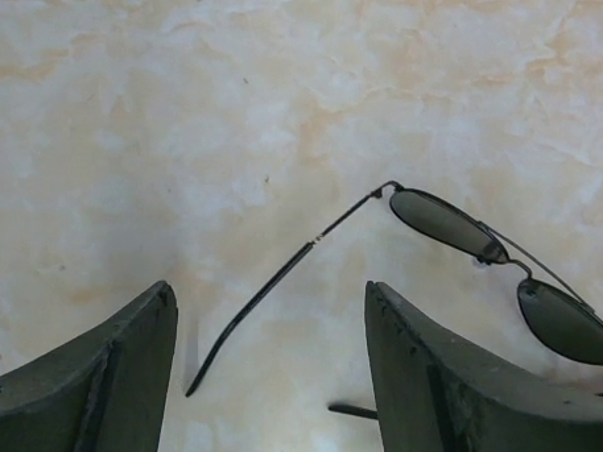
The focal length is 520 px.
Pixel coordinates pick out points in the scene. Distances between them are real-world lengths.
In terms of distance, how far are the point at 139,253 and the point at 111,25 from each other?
0.135 metres

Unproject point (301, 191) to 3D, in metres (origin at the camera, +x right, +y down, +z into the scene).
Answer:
(0.000, -0.019, 0.287)

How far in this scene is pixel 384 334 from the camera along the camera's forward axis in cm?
12.7

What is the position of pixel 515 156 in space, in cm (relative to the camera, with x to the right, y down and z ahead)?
(12.6, -4.1, 31.4)

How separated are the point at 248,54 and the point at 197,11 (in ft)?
0.134

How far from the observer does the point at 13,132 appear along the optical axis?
26.8 centimetres

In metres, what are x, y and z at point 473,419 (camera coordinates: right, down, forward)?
(0.024, 0.027, 0.073)

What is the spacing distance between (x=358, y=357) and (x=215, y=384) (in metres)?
0.075

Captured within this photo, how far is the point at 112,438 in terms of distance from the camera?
0.297 feet

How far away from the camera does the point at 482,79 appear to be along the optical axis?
322 millimetres

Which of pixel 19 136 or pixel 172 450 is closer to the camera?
pixel 172 450

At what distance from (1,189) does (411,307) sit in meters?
0.232

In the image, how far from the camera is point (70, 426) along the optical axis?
0.071 metres

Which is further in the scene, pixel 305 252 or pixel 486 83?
pixel 486 83

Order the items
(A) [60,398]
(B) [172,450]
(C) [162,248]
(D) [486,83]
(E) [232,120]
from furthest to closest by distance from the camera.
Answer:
1. (D) [486,83]
2. (E) [232,120]
3. (C) [162,248]
4. (B) [172,450]
5. (A) [60,398]

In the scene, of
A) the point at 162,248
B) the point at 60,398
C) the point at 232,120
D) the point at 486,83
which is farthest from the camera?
the point at 486,83

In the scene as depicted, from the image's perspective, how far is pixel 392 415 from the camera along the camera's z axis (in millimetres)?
122

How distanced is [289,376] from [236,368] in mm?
27

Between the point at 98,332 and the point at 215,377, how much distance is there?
0.165 meters

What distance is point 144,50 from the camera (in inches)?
11.45

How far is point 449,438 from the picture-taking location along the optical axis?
0.082 metres

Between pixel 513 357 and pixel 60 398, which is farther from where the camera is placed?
pixel 513 357

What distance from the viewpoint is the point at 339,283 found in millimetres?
279
